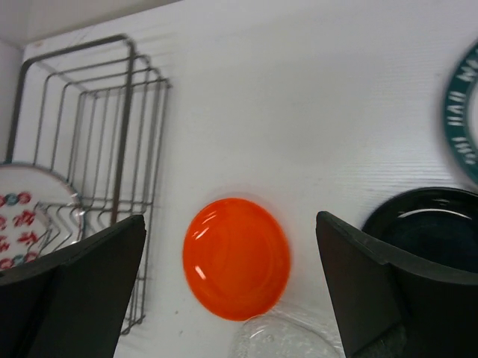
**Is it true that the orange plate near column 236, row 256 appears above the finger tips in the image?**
no

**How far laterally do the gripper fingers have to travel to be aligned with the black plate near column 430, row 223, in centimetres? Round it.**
19 centimeters to the right

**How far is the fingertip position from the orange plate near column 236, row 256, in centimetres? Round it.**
25 centimeters

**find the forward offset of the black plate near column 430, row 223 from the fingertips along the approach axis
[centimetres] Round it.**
7 centimeters

